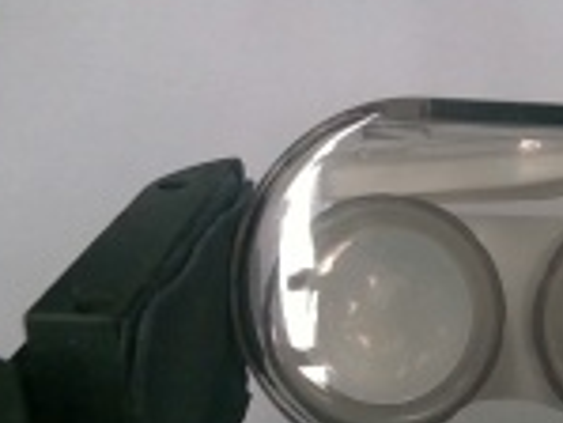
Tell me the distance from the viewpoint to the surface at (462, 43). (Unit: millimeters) 203 millimeters
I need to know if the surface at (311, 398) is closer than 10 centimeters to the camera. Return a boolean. True
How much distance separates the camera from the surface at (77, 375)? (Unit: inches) 2.7 inches
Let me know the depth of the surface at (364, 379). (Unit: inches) 2.9 inches
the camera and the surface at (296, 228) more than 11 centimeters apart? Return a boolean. False
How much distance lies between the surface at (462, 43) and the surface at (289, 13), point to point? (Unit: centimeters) 4.4 centimeters
